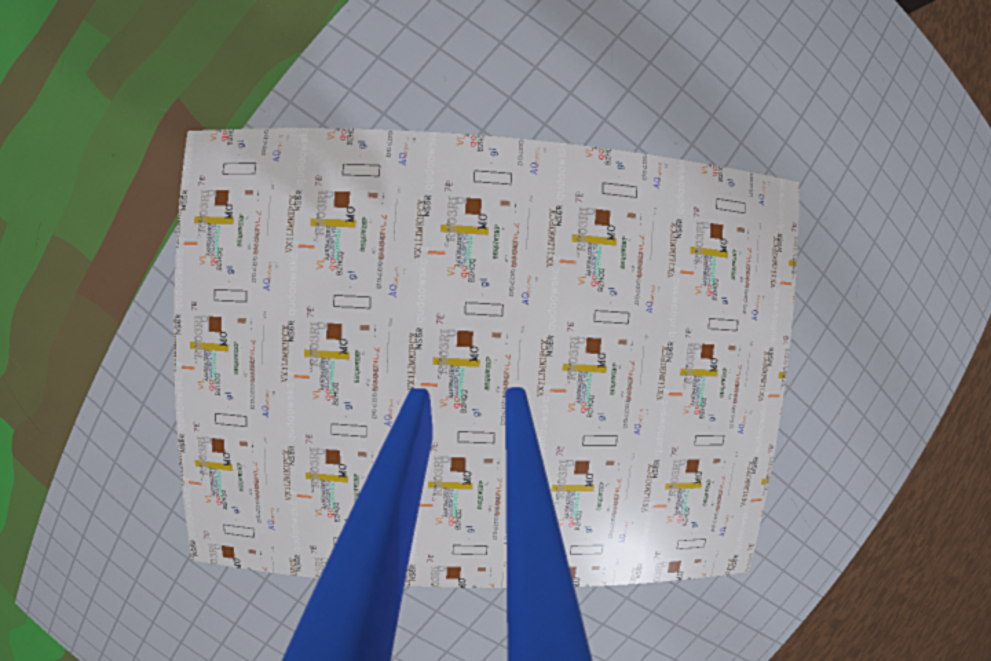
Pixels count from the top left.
the sheet of paper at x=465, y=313 range from camera = 23.1 centimetres
axial distance tip to the surface at x=37, y=621 = 1.5 centimetres
three-part gripper move to the surface at x=851, y=46 = right 20.8 centimetres, up 13.6 centimetres and forward 15.7 centimetres
